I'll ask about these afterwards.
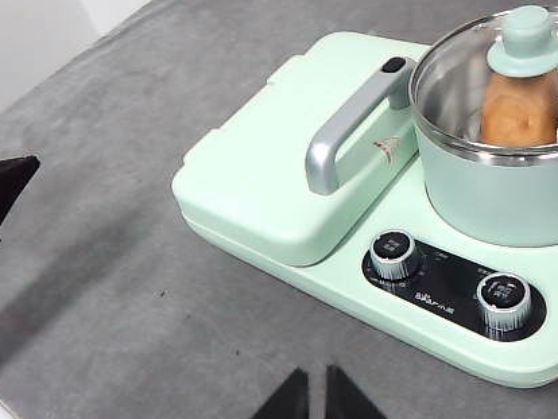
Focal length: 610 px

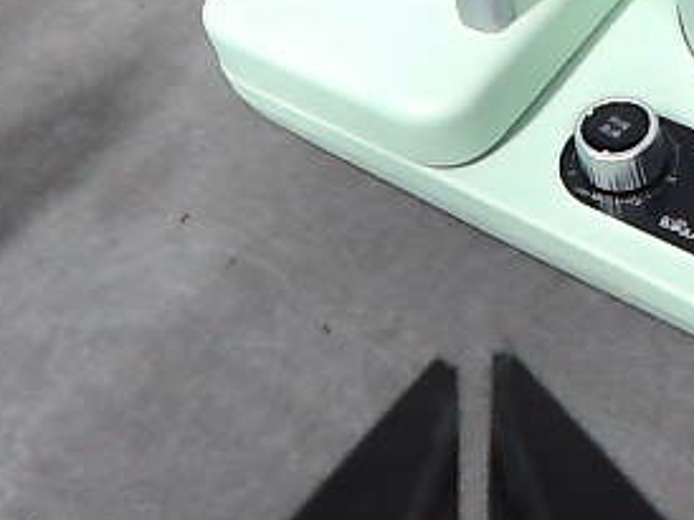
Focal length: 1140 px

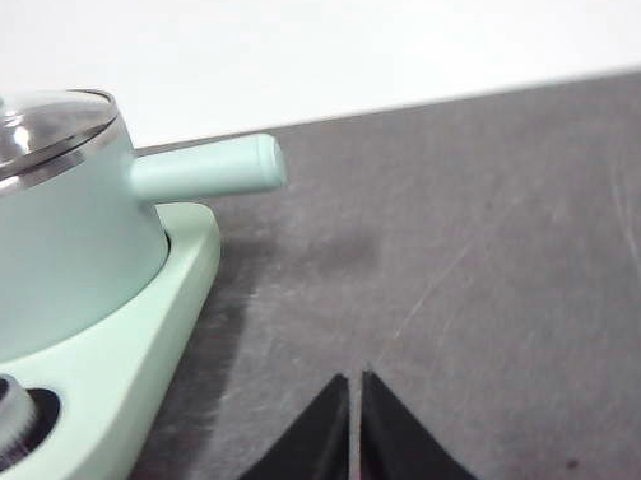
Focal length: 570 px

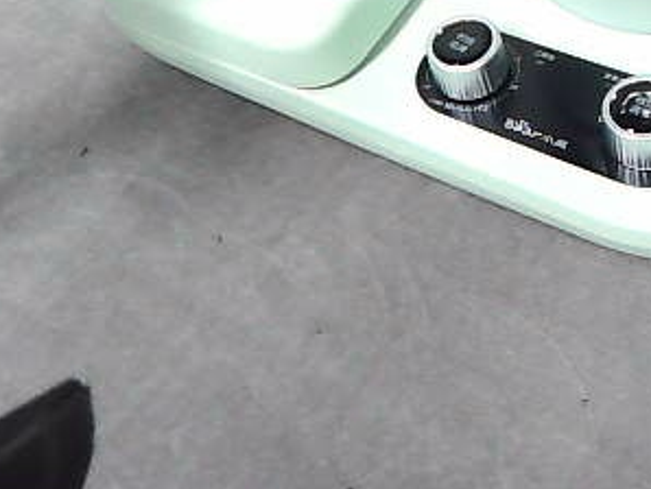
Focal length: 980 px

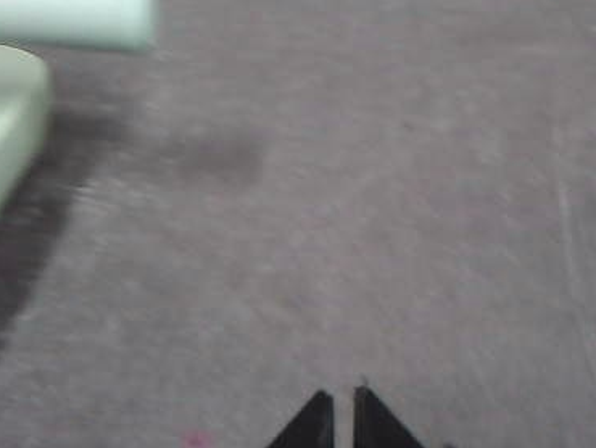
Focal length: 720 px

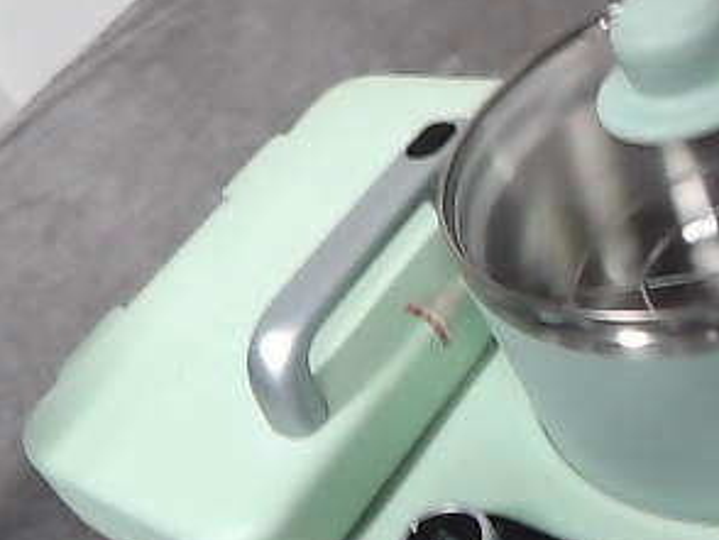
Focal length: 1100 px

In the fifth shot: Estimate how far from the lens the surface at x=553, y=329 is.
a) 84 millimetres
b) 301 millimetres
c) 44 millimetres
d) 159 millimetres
b) 301 millimetres
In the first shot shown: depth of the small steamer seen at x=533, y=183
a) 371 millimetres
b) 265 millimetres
a) 371 millimetres
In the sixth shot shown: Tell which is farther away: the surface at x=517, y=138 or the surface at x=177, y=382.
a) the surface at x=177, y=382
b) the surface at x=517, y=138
a) the surface at x=177, y=382
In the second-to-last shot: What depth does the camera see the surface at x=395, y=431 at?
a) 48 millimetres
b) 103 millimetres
b) 103 millimetres
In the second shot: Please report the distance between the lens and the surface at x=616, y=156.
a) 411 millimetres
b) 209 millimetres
a) 411 millimetres
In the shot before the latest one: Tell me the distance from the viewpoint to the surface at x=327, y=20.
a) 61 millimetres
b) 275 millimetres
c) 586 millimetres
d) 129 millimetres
c) 586 millimetres
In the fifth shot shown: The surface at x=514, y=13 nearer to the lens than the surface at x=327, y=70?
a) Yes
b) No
b) No
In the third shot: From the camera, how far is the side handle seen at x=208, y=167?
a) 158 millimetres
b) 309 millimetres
b) 309 millimetres
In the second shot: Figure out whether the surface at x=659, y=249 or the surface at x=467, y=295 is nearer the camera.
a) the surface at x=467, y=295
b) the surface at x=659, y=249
b) the surface at x=659, y=249
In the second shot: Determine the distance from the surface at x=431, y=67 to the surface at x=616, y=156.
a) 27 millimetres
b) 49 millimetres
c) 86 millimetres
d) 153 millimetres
c) 86 millimetres
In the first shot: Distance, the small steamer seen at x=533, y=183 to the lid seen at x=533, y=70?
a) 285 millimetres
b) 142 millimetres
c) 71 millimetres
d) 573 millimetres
c) 71 millimetres
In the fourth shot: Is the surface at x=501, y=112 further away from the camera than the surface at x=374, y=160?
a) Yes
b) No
b) No
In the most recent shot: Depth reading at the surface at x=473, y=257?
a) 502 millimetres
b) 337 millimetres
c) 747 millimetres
b) 337 millimetres
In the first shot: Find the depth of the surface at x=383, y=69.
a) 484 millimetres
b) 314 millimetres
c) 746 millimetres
a) 484 millimetres
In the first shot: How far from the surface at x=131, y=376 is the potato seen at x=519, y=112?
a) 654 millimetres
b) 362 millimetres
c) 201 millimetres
b) 362 millimetres
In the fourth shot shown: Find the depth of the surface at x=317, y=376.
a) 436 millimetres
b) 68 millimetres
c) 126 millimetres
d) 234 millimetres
a) 436 millimetres
